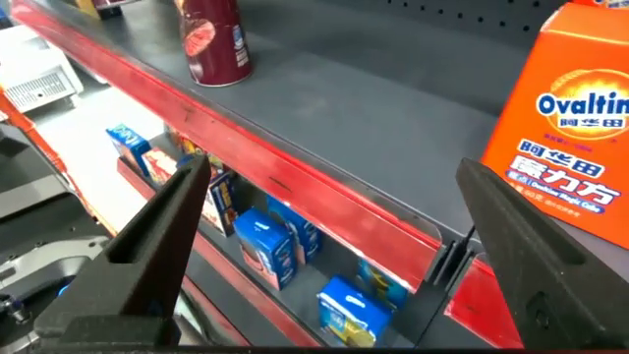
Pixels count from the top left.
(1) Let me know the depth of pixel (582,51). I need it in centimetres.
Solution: Its depth is about 14.4 cm.
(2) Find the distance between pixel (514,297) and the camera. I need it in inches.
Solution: It's roughly 3.5 in from the lens.
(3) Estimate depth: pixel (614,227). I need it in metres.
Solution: The depth is 0.176 m.
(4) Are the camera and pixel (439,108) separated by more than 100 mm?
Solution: yes
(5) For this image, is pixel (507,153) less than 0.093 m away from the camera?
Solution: no
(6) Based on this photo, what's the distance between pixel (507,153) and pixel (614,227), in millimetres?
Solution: The distance is about 67 mm.
